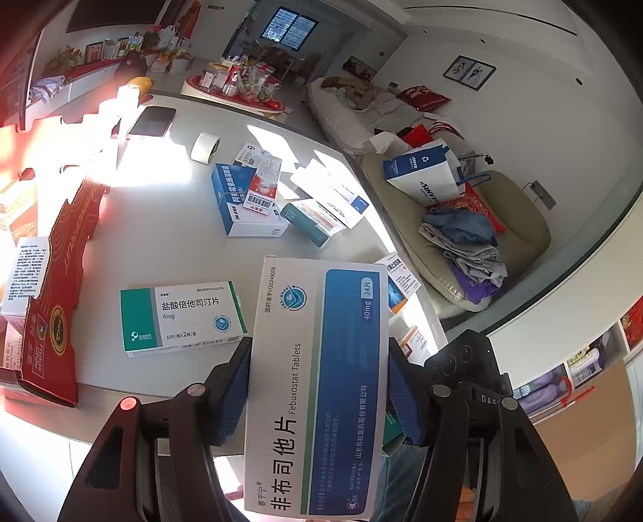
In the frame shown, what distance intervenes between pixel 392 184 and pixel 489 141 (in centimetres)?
142.7

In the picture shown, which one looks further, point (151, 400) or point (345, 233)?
point (345, 233)

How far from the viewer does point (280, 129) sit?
1.897 ft

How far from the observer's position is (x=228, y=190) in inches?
11.11

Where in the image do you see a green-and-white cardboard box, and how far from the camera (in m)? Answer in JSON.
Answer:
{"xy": [183, 317], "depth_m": 0.177}

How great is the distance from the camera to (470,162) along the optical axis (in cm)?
154.8

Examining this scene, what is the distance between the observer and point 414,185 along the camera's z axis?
40.04 inches

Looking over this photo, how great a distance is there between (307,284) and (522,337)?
102.8cm

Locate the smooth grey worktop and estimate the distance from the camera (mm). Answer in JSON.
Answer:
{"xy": [169, 225], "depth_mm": 235}

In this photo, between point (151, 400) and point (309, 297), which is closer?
point (309, 297)

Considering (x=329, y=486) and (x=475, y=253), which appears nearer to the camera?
(x=329, y=486)

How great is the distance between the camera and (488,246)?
2.403 ft

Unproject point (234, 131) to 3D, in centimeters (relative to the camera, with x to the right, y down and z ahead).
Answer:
(-18.0, -31.3, 44.3)

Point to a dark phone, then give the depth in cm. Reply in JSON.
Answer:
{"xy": [153, 121], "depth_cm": 31.0}

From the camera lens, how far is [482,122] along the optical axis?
61.59 inches

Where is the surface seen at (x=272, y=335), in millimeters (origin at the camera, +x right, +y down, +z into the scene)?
(-20, 25, 104)

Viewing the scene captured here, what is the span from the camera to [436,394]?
0.232ft

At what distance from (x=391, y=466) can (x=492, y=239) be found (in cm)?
84.2

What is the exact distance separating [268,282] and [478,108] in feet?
8.88

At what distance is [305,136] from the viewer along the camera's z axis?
24.77 inches
